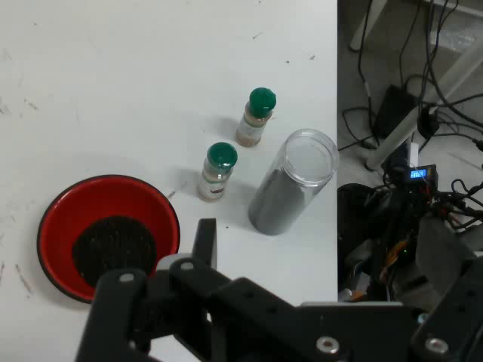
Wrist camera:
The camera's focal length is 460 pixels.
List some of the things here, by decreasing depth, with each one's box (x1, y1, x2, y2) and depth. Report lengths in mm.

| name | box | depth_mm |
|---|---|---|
| black power adapter | [374, 84, 417, 138] | 1460 |
| spice jar with green lid | [235, 87, 276, 147] | 595 |
| red bowl | [37, 175, 180, 302] | 559 |
| spice jar with green lid | [198, 143, 238, 201] | 543 |
| clear plastic jar | [248, 129, 339, 235] | 483 |

